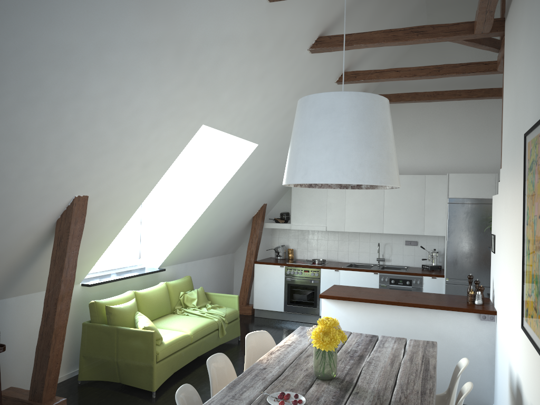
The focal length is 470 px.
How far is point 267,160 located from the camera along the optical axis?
6423 mm

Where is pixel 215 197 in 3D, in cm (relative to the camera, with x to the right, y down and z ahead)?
(-69, -6, 601)

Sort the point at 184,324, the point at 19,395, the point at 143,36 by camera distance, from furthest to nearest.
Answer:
the point at 184,324 → the point at 19,395 → the point at 143,36

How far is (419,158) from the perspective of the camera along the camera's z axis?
7.50 m

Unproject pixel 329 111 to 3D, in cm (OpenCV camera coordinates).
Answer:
(32, -49, 254)

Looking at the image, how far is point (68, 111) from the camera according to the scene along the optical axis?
3.06 meters

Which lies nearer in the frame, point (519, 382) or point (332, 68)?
point (519, 382)

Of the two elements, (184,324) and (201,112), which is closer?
(201,112)

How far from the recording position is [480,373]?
4385mm

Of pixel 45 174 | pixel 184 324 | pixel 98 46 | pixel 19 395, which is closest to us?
pixel 98 46

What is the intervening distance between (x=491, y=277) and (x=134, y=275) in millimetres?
3993

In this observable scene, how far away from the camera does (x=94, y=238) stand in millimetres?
4477

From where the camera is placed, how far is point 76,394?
173 inches

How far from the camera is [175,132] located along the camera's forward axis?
13.8ft

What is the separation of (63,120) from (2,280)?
64.8 inches

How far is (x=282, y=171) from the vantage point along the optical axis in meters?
7.26

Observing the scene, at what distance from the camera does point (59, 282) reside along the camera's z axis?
3808 mm

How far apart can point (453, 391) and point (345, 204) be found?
4.50 meters

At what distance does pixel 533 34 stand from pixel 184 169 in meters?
4.34

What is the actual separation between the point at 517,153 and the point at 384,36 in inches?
77.9

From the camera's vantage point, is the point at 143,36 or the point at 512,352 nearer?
the point at 143,36

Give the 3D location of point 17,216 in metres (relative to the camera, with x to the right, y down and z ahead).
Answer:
(-1.85, 0.10, 3.43)

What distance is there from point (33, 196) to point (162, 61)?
136 cm
